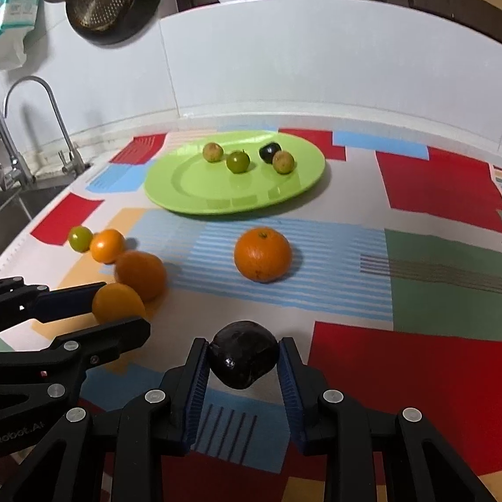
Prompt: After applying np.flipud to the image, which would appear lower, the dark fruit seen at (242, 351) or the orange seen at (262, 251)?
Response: the orange

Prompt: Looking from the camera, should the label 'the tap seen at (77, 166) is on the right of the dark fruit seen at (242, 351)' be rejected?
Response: yes

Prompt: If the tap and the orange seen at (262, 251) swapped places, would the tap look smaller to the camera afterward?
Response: no

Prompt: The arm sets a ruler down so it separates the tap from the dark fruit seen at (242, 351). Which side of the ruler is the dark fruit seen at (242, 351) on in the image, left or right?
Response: right

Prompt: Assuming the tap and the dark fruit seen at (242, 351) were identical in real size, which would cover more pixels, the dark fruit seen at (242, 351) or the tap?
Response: the dark fruit

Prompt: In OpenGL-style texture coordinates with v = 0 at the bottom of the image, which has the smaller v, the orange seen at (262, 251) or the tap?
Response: the orange

